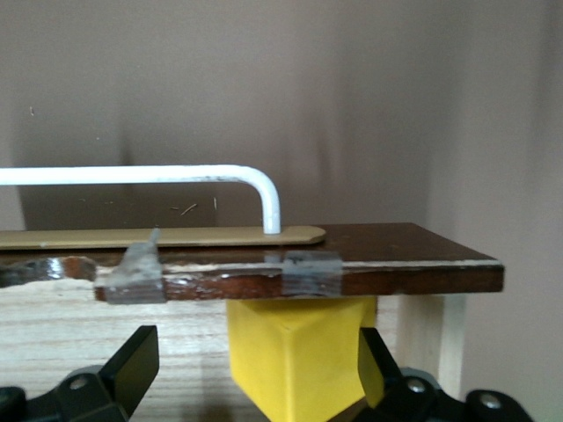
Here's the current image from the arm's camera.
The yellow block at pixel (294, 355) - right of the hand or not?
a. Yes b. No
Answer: a
